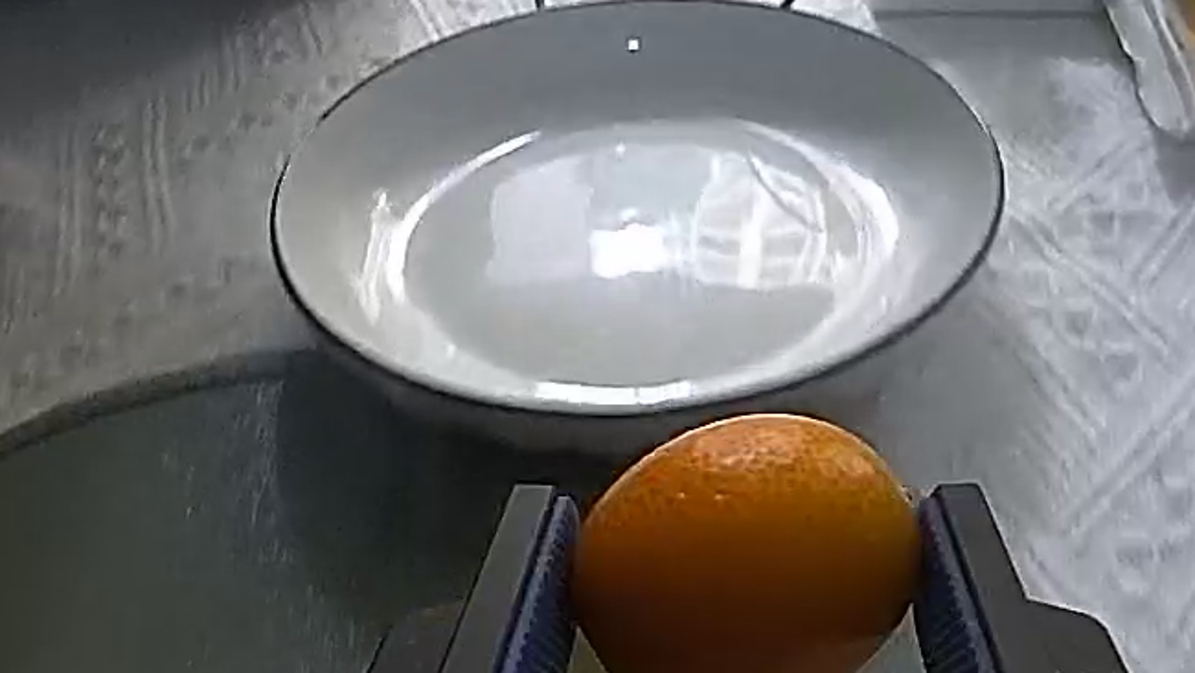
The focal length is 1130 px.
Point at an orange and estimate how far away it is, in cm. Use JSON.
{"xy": [741, 570], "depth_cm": 10.6}
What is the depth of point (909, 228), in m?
0.278
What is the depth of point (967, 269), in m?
0.233
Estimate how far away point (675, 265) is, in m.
0.278
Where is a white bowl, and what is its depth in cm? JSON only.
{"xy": [589, 221], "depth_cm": 29.5}
